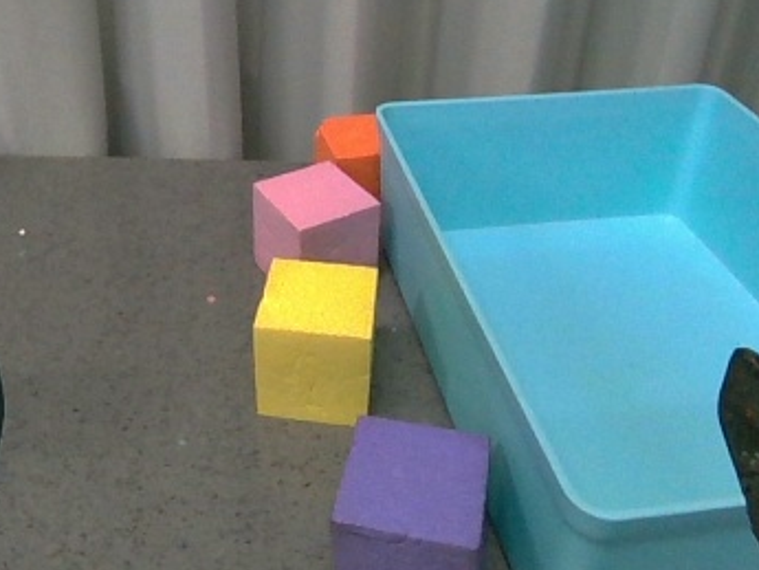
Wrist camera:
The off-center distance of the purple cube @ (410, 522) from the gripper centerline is 1.8 in right.
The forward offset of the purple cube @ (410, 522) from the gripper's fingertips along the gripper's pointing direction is 5.9 in.
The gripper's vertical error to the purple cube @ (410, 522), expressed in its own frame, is 8.5 in down.
